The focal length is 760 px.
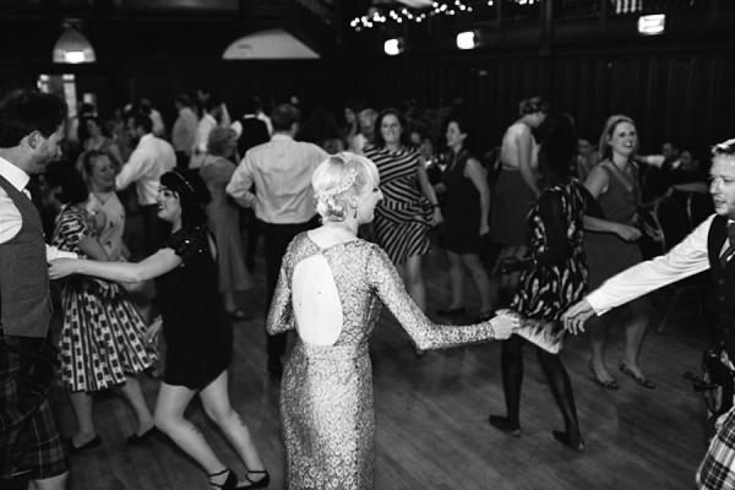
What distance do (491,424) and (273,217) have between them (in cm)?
177

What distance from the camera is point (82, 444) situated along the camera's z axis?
3811 mm

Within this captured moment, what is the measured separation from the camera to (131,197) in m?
9.44

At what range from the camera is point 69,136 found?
10.8 m

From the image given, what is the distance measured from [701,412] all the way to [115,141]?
6.68 meters

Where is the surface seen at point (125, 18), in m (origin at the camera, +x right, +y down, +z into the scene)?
(-3.89, -3.63, 12.15)

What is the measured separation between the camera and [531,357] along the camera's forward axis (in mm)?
4973

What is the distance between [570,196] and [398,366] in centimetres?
186

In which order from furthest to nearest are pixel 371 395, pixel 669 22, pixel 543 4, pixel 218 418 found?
pixel 543 4
pixel 669 22
pixel 218 418
pixel 371 395

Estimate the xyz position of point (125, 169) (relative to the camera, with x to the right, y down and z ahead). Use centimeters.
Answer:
(-193, -60, 603)

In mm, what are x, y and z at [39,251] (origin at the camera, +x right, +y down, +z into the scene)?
(-1016, 21, 2346)

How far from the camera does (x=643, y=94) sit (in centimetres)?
827

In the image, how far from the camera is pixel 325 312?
2230mm

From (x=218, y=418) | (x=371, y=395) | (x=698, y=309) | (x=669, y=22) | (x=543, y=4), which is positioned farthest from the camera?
(x=543, y=4)

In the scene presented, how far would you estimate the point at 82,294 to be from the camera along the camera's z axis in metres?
3.61

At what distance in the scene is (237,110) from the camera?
14.7 metres

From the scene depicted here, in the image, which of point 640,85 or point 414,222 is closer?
point 414,222

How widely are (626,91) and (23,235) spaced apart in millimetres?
7529

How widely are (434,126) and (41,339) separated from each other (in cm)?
816

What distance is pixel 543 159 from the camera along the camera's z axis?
353 centimetres

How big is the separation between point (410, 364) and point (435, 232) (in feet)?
13.8

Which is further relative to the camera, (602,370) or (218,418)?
(602,370)

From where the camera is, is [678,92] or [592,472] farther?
[678,92]
